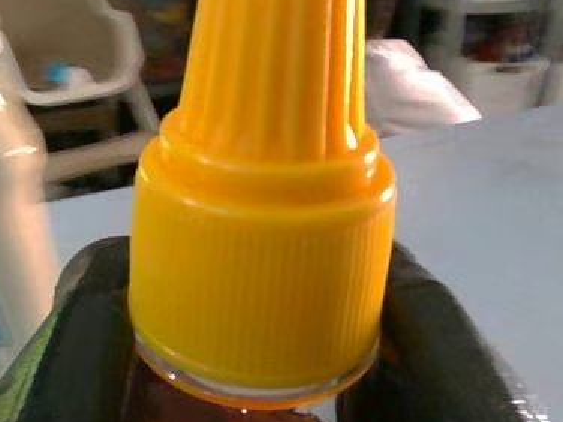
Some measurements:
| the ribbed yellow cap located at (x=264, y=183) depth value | 0.058 metres |
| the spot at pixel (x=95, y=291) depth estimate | 0.069 metres |
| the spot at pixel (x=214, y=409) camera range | 0.067 metres |
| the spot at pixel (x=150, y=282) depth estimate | 0.063 metres |
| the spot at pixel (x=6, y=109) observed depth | 0.185 metres |
